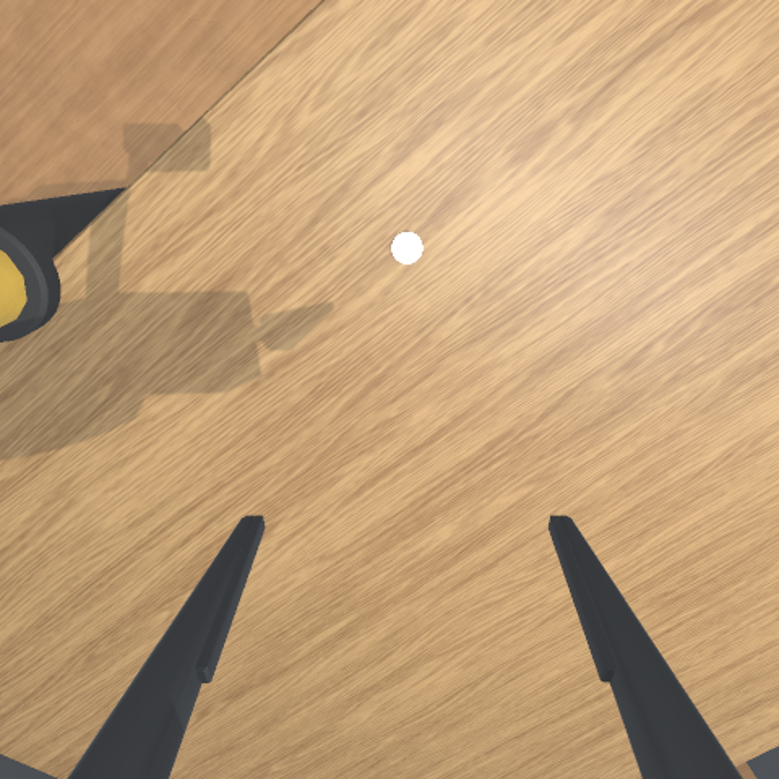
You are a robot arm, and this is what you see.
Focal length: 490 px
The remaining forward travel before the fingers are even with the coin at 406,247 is 287 millimeters.
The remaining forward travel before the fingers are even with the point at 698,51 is 316 millimeters.
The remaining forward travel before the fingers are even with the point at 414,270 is 289 millimeters.
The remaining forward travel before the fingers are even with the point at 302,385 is 275 millimeters.
